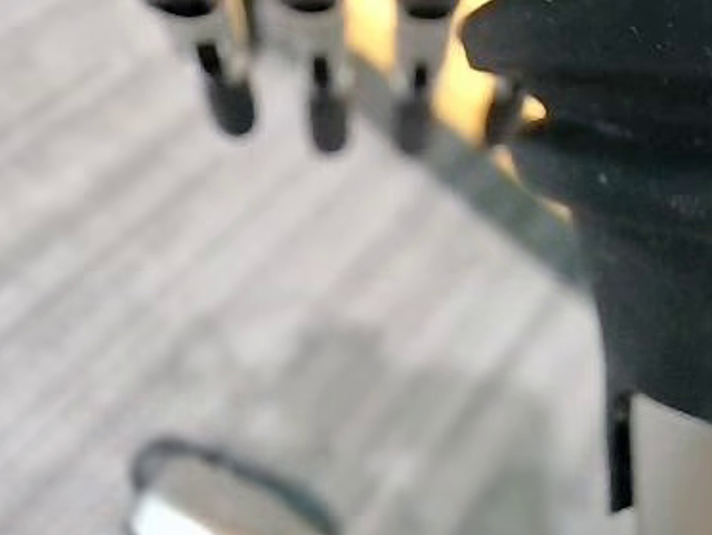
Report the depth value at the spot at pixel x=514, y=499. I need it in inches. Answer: 20 inches
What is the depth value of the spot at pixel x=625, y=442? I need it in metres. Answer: 0.08 metres
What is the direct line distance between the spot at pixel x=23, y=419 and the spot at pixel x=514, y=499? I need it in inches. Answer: 17 inches
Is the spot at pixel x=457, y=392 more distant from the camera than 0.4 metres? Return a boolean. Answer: true
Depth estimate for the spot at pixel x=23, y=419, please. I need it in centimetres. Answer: 49 centimetres
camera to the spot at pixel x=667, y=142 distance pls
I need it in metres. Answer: 0.06 metres
